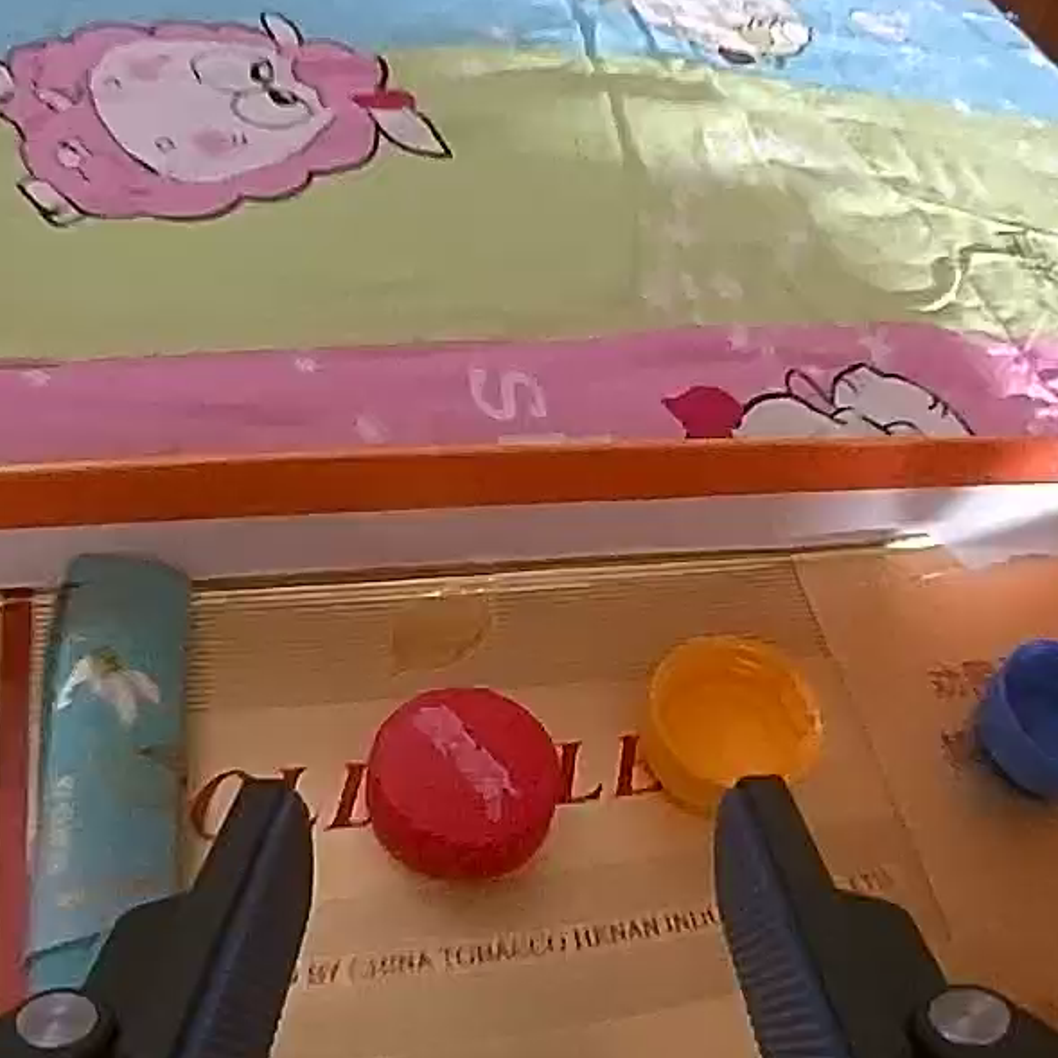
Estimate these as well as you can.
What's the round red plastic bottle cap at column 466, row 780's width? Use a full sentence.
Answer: The width of the round red plastic bottle cap at column 466, row 780 is 1.2 inches.
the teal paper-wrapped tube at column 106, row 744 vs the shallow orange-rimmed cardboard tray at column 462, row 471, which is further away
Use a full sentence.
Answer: Given the teal paper-wrapped tube at column 106, row 744 and the shallow orange-rimmed cardboard tray at column 462, row 471, the farther one from the lens is the shallow orange-rimmed cardboard tray.
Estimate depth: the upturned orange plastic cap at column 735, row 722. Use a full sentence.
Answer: In this image, the depth of the upturned orange plastic cap at column 735, row 722 is roughly 7.2 inches.
